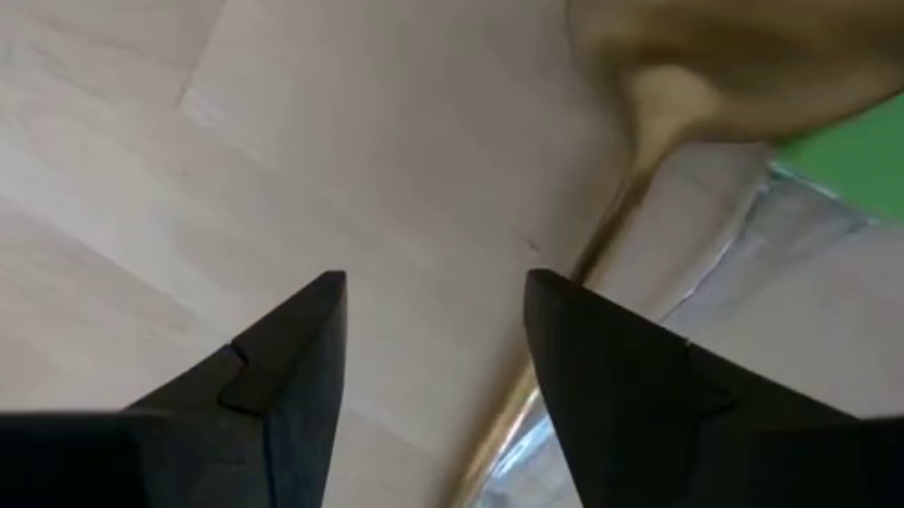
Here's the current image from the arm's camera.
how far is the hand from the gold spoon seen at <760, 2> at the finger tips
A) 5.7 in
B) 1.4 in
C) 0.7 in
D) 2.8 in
D)

